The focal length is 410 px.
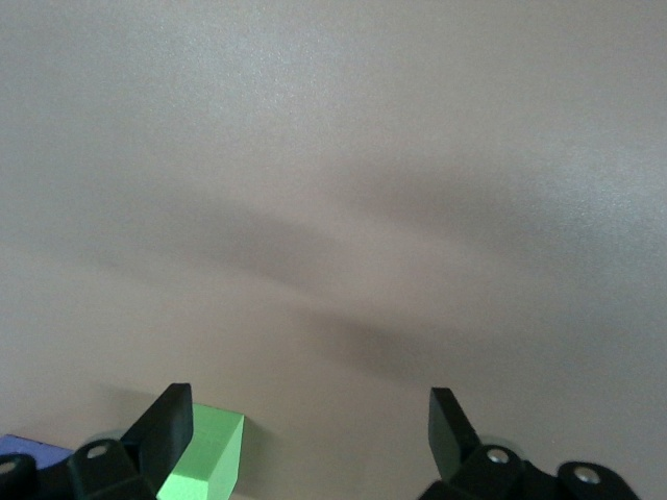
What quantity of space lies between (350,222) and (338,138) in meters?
0.048

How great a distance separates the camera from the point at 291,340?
0.261m

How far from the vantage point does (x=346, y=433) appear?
0.906 ft

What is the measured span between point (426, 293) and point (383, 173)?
0.248ft

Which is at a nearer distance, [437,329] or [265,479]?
[437,329]

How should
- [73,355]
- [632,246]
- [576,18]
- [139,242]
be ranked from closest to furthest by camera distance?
[576,18] < [632,246] < [139,242] < [73,355]

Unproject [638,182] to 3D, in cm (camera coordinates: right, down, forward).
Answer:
(15.9, -3.8, 21.1)

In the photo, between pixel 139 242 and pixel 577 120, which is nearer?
pixel 577 120

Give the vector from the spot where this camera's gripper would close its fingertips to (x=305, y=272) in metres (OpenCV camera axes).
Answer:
(-0.008, -0.051, 0.082)

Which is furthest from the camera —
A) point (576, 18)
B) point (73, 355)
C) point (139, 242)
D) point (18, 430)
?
point (18, 430)

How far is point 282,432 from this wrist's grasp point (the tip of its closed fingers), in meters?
0.137

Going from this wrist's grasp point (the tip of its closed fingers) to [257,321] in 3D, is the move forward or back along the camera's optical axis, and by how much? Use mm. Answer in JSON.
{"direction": "forward", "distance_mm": 96}

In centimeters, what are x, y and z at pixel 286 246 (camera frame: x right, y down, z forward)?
(-3.0, -0.5, 24.3)

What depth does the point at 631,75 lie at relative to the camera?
0.650 ft

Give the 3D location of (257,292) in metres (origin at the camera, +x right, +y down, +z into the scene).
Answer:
(-0.049, 0.024, 0.254)

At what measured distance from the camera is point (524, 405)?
254 millimetres

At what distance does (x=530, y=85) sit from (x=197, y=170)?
18.7 cm

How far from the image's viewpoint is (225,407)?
0.283 m

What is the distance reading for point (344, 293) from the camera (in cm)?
24.7

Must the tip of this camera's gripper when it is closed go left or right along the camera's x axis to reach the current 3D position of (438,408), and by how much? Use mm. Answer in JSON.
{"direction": "right", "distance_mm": 45}

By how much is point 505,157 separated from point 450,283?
0.076 meters

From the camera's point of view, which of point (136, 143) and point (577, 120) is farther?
point (136, 143)

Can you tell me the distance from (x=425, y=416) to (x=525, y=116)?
19.1 cm

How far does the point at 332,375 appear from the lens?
26.5 centimetres

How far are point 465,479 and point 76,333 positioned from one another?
0.924 ft

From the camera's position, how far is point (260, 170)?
0.232 meters

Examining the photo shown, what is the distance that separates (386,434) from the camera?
10.74 inches
